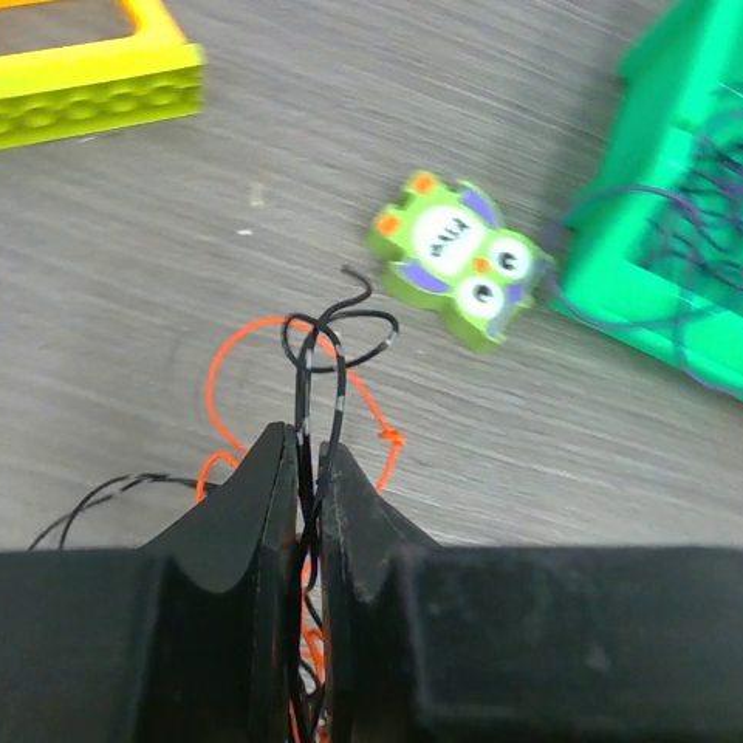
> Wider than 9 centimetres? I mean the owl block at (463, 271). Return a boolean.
False
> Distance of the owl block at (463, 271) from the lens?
10.6 inches
